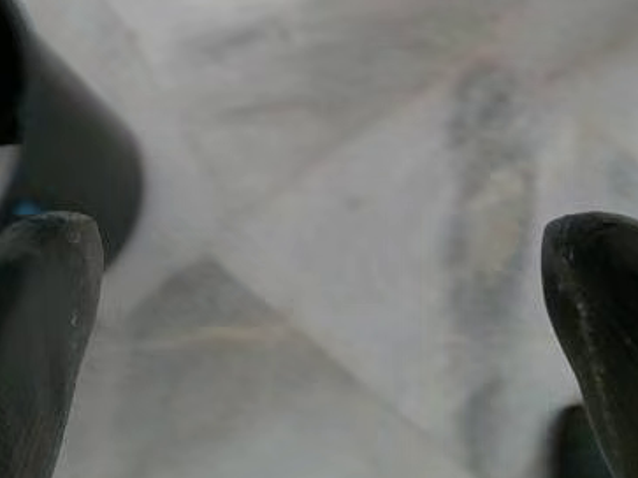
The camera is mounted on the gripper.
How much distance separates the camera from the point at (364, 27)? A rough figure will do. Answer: 75 centimetres.
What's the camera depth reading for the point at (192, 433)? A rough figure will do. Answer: 71 centimetres.
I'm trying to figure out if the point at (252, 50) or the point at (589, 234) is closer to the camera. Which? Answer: The point at (589, 234).
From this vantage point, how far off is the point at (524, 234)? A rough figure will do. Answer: 68 centimetres.
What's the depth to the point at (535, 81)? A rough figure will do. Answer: 71 centimetres.
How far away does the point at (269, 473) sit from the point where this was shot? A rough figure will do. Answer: 69 centimetres.
